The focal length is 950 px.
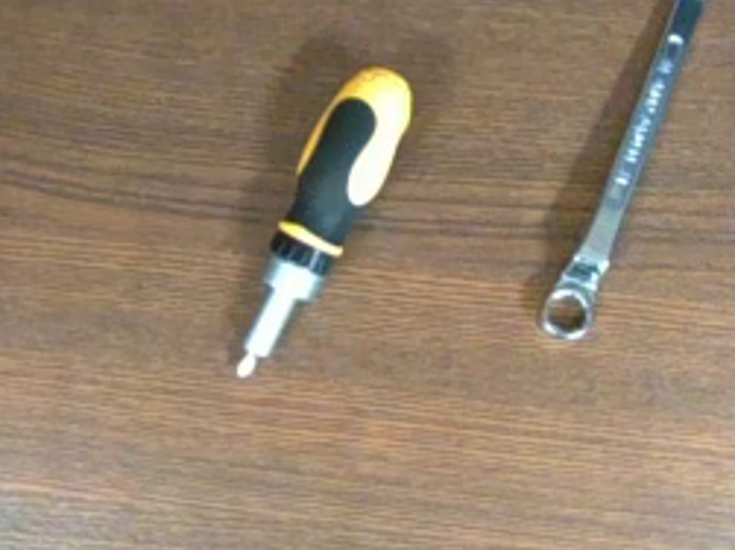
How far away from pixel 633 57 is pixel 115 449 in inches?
9.50

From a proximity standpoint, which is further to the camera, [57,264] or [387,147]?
[57,264]

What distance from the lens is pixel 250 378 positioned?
35.2cm

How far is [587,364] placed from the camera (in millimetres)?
349

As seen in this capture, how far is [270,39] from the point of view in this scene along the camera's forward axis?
0.36 metres

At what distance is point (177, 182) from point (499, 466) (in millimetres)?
159

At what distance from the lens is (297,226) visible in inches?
13.02

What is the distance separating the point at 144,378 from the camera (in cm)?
35.3

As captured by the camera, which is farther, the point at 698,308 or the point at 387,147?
the point at 698,308

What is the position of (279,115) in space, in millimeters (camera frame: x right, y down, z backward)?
(-33, -60, -356)

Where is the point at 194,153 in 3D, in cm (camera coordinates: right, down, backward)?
(-6.5, -4.6, -35.6)

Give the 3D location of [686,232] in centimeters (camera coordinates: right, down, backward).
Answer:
(11.8, -1.6, -35.0)

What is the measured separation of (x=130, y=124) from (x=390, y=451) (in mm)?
156

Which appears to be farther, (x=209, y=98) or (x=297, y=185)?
(x=209, y=98)

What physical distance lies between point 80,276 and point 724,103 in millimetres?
248

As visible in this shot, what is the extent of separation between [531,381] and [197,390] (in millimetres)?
123

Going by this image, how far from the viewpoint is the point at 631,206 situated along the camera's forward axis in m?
0.35

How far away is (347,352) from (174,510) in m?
0.09

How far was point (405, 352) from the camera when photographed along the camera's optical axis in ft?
1.15

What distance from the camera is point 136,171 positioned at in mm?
356

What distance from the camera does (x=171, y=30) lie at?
0.36 meters
